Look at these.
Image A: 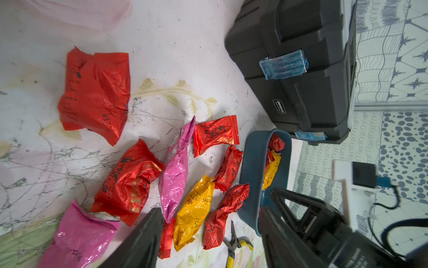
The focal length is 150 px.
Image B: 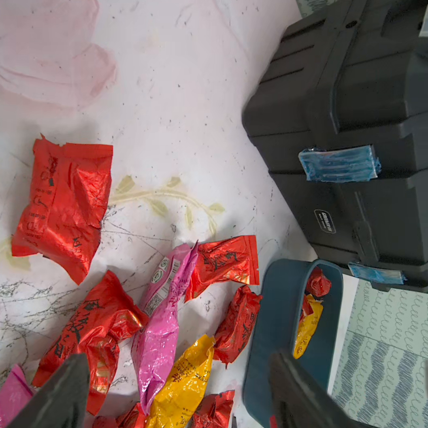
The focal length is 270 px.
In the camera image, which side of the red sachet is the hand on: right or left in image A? Right.
